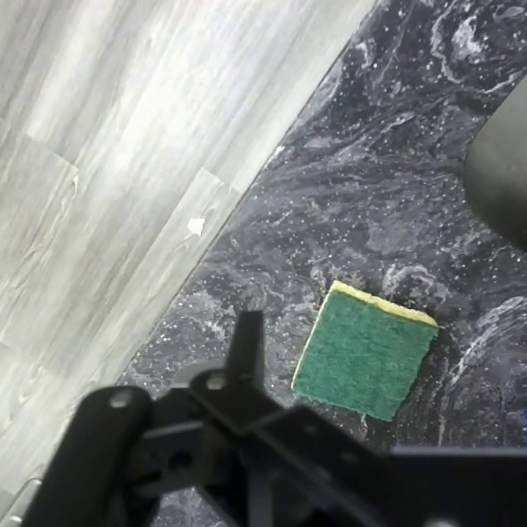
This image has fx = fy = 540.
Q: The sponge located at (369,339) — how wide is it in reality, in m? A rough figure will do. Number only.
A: 0.07
